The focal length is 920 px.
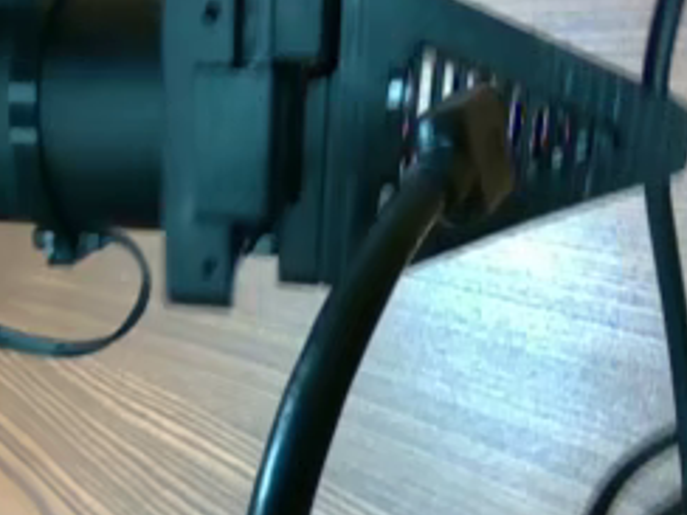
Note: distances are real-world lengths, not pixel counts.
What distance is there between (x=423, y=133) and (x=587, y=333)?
0.250m

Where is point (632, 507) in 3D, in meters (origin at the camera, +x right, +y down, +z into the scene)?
(0.110, 0.097, 0.358)

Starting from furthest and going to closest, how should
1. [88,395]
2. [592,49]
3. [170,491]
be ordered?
[88,395], [170,491], [592,49]

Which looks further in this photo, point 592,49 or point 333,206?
point 592,49

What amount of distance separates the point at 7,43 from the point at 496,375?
0.282 m

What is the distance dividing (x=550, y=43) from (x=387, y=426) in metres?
0.281

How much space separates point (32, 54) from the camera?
0.601ft

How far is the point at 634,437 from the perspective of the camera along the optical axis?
0.364m

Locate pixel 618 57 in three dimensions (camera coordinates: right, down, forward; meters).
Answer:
(0.117, -0.085, 0.416)

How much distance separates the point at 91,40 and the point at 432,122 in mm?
73

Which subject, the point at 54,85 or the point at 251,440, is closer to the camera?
the point at 54,85

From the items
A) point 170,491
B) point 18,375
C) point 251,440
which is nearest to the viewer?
point 251,440

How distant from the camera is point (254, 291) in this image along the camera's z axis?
0.529m

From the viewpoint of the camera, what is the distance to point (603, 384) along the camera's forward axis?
379 mm

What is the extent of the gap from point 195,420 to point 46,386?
0.579 ft

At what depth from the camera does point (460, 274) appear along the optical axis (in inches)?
17.26

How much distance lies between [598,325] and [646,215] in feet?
0.158

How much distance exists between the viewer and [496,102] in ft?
0.576

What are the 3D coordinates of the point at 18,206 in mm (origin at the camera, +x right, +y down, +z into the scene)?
(-71, -11, 195)

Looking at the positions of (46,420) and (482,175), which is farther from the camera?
(46,420)

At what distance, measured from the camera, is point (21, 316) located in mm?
699

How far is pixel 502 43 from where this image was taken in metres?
0.189

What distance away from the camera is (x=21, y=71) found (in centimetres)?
18.2
